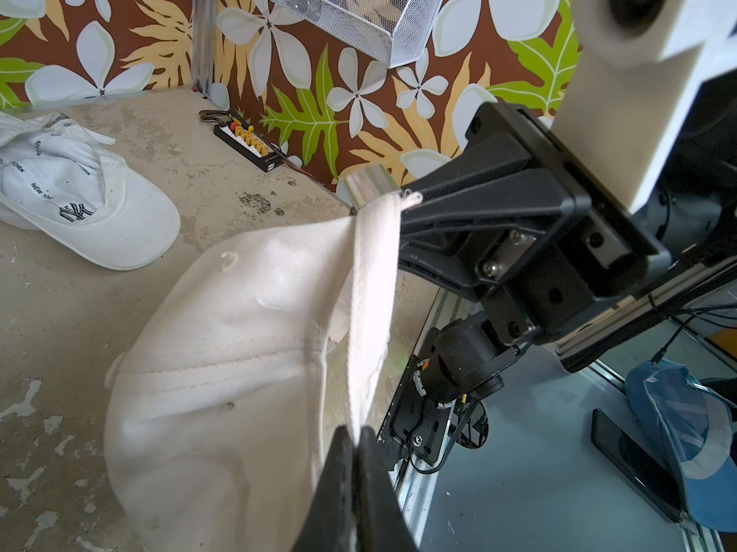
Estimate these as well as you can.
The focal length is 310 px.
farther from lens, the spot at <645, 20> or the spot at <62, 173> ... the spot at <62, 173>
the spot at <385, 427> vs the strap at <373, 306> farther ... the spot at <385, 427>
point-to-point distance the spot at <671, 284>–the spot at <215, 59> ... 100.6 centimetres
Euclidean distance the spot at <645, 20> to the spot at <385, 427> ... 41.8 centimetres
